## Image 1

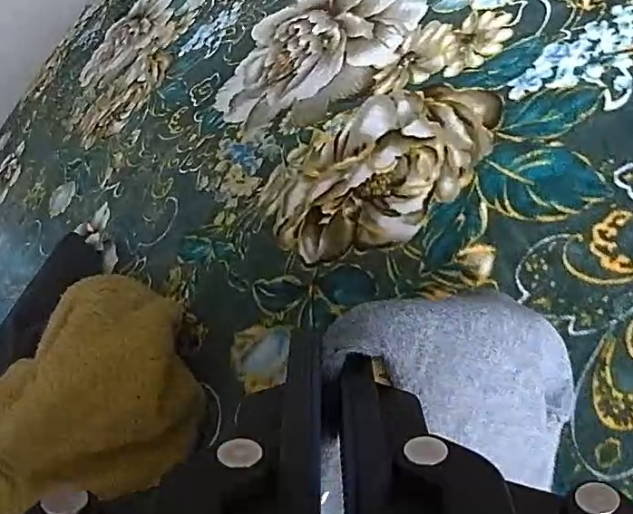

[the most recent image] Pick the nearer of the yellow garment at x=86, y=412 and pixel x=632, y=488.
pixel x=632, y=488
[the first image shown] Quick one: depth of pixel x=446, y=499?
73 millimetres
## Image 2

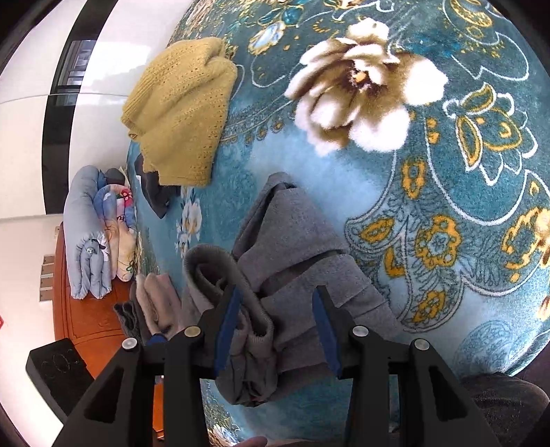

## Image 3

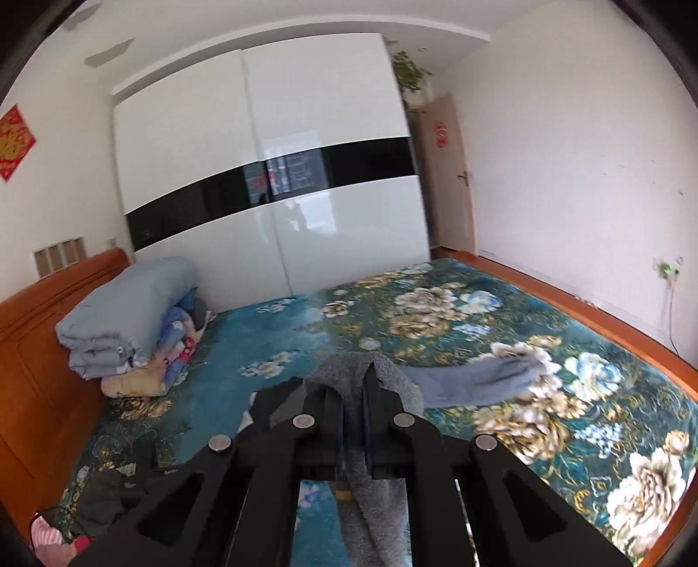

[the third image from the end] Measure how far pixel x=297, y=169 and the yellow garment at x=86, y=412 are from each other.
302 millimetres
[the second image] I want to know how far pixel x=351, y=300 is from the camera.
128 millimetres
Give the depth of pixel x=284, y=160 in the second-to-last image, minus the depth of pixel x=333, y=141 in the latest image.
-1256 millimetres
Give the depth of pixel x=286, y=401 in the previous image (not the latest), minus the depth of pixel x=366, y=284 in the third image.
-1229 millimetres
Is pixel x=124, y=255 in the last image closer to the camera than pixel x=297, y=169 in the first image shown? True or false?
false
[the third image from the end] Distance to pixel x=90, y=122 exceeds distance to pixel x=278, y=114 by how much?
315 millimetres
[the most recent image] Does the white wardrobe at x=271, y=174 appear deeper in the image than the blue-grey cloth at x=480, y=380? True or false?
true
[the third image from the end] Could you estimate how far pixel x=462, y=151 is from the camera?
439 millimetres
